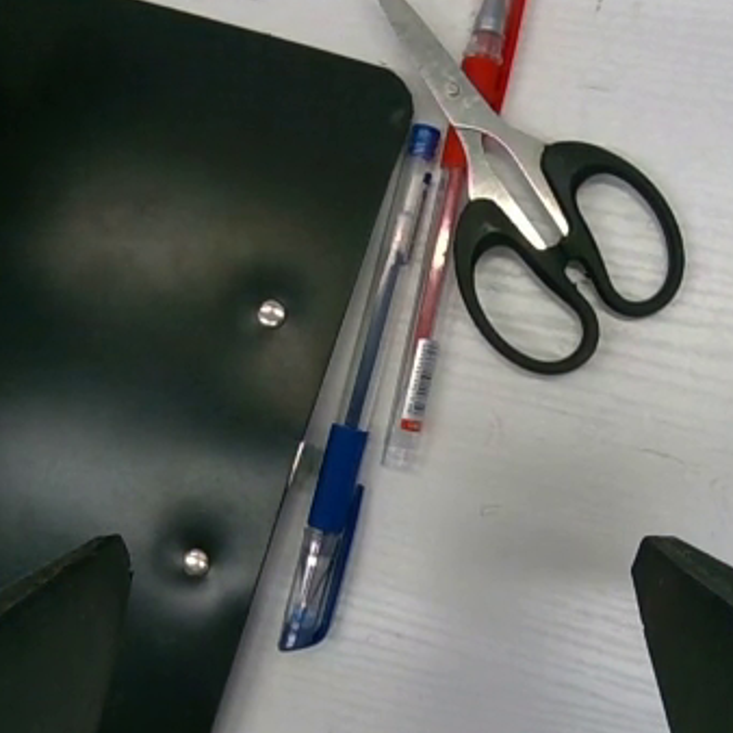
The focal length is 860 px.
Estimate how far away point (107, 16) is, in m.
0.241
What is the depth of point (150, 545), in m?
0.243
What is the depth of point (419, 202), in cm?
23.3
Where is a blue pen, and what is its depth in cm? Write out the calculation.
Location: (339, 497)
Edge pixels: (300, 649), (430, 127)
Apparent size = sqrt((430 - 300)^2 + (649 - 127)^2) = 538 px
Actual size ≈ 14.8 cm
Distance from the camera = focal length * actual size / apparent size = 860 * 14.8 / 538 = 23.7 cm
